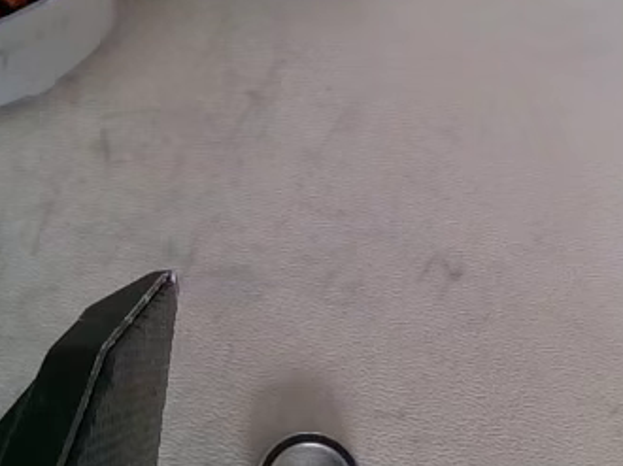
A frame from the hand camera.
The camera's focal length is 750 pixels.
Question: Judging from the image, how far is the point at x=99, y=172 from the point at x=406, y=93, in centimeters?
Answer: 7.4

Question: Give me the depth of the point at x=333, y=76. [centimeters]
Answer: 17.6

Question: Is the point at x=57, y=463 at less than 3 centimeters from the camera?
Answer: no

